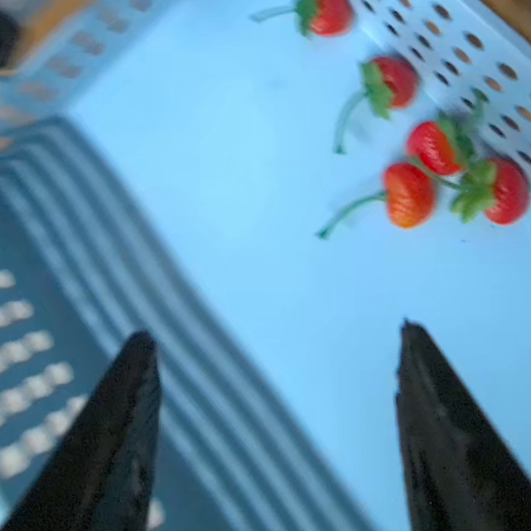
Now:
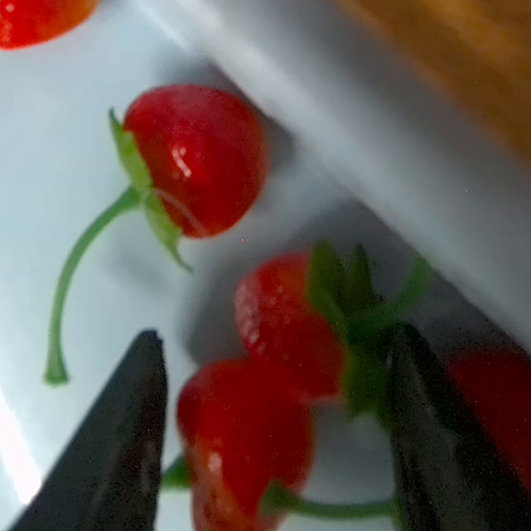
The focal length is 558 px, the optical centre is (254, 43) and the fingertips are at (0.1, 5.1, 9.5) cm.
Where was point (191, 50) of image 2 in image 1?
[386, 47]
